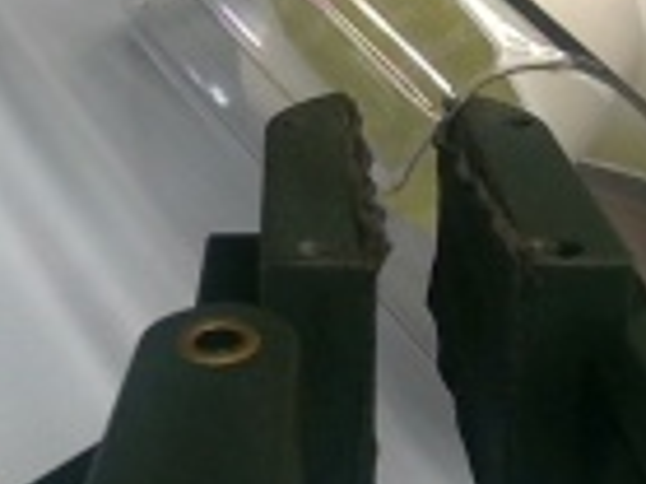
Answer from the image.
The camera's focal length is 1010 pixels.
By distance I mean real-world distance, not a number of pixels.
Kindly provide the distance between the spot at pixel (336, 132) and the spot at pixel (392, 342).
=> approx. 9.7 cm
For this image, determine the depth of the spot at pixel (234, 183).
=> approx. 20.6 cm
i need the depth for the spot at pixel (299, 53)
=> approx. 14.3 cm
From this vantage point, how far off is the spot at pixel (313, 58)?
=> approx. 13.9 cm
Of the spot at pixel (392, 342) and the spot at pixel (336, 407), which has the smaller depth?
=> the spot at pixel (336, 407)
